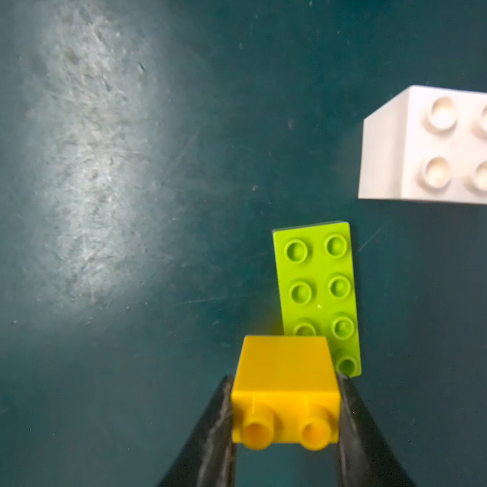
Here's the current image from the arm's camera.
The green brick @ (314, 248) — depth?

About 11.4 cm

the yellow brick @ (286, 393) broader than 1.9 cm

Yes

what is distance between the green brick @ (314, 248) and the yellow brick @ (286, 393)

About 5.3 cm

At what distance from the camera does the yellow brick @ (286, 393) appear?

About 7.9 cm

